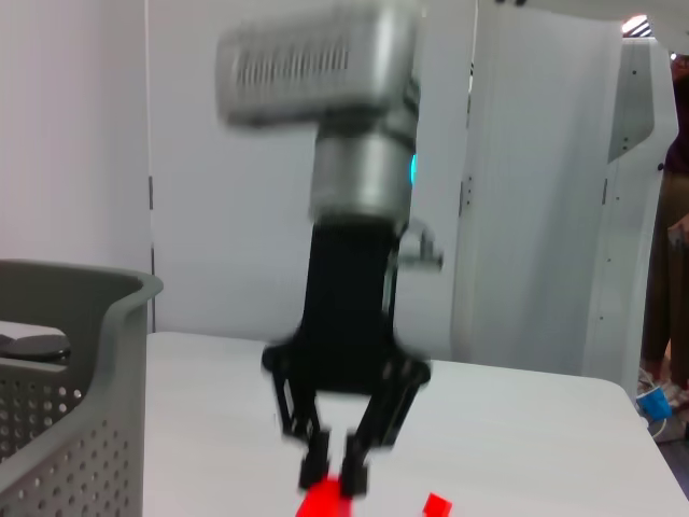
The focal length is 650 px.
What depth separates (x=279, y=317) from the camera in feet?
2.81

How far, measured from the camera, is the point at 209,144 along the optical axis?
2.688 feet

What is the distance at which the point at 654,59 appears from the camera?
1.37 metres

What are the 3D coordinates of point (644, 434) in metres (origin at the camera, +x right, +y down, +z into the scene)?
(0.289, 0.162, 0.623)

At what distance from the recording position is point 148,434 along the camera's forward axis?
0.58m

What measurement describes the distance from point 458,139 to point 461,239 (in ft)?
0.40

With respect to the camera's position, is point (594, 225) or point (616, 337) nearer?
point (594, 225)

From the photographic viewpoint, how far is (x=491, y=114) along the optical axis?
2.599 ft

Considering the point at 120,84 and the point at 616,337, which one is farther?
the point at 616,337

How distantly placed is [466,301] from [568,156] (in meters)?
0.22

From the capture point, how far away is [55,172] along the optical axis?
0.66 meters

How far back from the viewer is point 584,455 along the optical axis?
57.9 cm

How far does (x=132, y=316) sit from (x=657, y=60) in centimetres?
137.8

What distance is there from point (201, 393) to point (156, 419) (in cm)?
6.7

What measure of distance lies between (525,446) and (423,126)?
38.6 cm

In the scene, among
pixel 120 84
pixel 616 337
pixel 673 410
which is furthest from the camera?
pixel 673 410

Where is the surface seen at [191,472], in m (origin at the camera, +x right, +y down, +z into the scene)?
(-0.115, 0.166, 0.521)

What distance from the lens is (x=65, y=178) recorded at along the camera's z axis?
0.67 metres

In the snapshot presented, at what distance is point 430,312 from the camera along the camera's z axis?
83.2 cm

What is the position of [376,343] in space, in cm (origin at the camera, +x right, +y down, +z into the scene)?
(1.5, 3.2, 26.0)

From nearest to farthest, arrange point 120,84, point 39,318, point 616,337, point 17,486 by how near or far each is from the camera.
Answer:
point 17,486 → point 39,318 → point 120,84 → point 616,337

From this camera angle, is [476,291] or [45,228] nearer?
[45,228]

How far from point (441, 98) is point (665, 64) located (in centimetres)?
84.1
